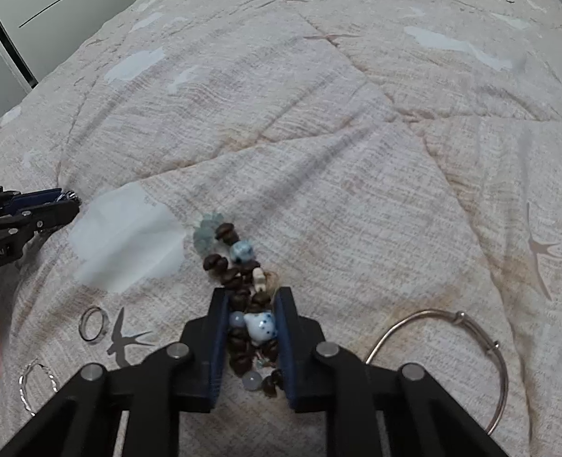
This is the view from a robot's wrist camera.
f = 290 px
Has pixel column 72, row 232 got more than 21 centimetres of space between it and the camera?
No.
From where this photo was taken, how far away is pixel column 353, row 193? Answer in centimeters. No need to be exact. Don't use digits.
Thirteen centimetres.
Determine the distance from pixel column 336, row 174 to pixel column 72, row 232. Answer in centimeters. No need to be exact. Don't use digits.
Seventeen centimetres.
